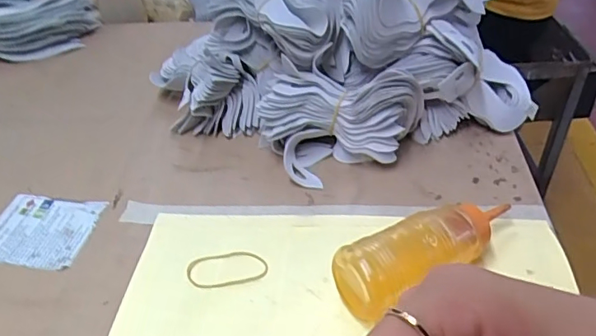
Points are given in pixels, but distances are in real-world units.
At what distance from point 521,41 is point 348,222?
85.3 centimetres

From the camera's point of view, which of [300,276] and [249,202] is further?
[249,202]

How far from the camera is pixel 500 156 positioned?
18.29 inches

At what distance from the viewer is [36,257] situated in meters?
0.400

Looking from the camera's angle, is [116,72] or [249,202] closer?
[249,202]

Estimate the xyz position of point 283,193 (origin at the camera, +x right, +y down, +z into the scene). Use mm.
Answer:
(-12, 22, 442)

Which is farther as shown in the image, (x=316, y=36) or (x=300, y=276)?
(x=316, y=36)

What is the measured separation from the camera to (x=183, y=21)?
29.81 inches

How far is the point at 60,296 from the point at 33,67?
38.6 centimetres

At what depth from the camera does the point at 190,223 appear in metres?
0.422

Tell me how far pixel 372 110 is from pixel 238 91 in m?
0.147

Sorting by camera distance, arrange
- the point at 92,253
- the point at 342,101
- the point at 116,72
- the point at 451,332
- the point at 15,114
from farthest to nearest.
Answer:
the point at 116,72 → the point at 15,114 → the point at 342,101 → the point at 92,253 → the point at 451,332

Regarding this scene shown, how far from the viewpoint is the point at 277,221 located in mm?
420

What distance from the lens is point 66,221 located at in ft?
1.403

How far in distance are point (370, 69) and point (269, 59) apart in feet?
0.327

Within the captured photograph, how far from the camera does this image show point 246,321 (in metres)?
0.348

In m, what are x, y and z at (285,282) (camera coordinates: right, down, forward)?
(-0.009, 0.083, 0.371)

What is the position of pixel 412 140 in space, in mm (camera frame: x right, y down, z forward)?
(109, -26, 487)

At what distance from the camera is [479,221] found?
14.66 inches

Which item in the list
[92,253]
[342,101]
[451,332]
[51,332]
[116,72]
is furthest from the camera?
[116,72]

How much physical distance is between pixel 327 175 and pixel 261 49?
14.6 cm

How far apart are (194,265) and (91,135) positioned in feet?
0.714

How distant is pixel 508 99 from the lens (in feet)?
1.599
